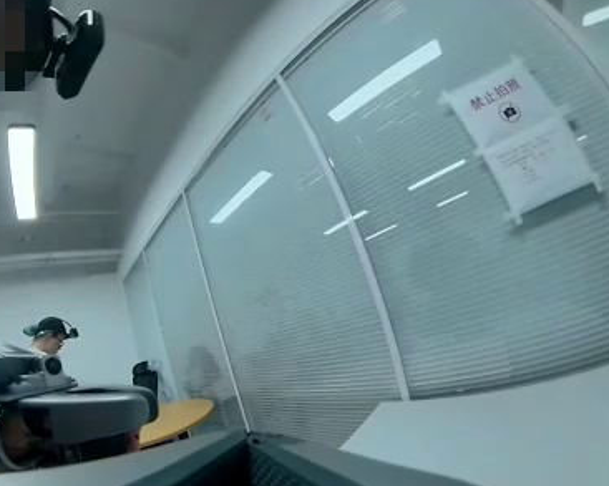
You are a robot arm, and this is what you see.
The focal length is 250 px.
From the camera's viewpoint, is point [282, 320] closer in than point [110, 329]? Answer in JSON.
=> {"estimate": true}
Of point [78, 233] and point [341, 317], which has the smaller depth? Answer in JSON.
=> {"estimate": "point [341, 317]"}
how much further is point [62, 176] than point [292, 262] from the cam
Give it in meters. Answer in JSON.
=> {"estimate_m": 0.94}
What depth would a depth sensor at the camera report for point [291, 136], in meters? Answer in JSON.
=> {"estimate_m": 1.26}
